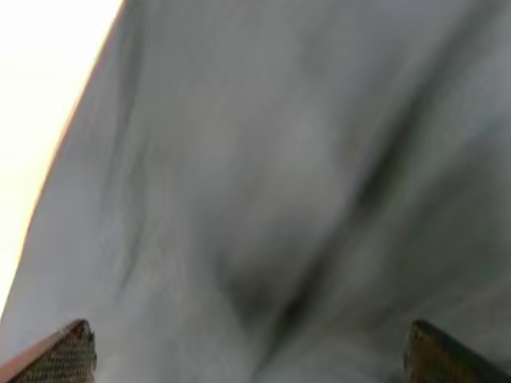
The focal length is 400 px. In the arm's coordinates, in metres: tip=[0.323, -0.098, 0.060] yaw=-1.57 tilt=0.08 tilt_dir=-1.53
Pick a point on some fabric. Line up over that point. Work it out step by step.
Fabric: at (349, 166)
Going straight down, the gripper lands at: (237, 203)
Gap right in the image ≈ 0.044 m
Gap up in the image ≈ 0.016 m
Image right, in the arm's axes = (cos(yaw), sin(yaw)) = (cos(-1.57), sin(-1.57)) = (0.001, -1.000)
Image up, in the arm's axes = (-sin(yaw), cos(yaw)) = (1.000, 0.001)
Move = gap right × image right + gap up × image up = 0.044 × (0.001, -1.000) + 0.016 × (1.000, 0.001) = (0.016, -0.044) m
Target = tip + move = (0.323, -0.098) + (0.016, -0.044) = (0.339, -0.142) m
Distance to move = √(0.016² + (-0.044)²) = 0.047 m
Lined up to begin with (within 0.02 m)? 0.047 ≥ 0.02, so no
